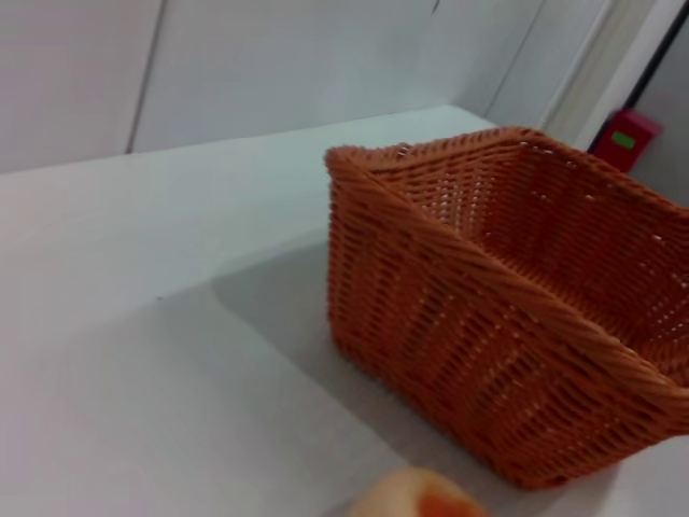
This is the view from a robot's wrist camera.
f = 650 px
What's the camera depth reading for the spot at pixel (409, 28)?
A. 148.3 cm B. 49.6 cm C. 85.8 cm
C. 85.8 cm
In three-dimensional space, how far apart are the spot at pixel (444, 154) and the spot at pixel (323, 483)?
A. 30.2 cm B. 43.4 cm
A. 30.2 cm
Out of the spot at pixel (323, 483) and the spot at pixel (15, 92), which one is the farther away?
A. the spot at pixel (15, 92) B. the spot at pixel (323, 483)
A. the spot at pixel (15, 92)
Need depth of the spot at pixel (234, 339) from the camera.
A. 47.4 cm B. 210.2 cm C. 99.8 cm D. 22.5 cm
A. 47.4 cm
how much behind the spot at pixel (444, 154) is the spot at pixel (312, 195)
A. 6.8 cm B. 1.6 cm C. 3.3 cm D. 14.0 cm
D. 14.0 cm
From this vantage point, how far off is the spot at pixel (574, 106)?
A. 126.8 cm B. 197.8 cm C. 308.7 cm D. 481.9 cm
A. 126.8 cm
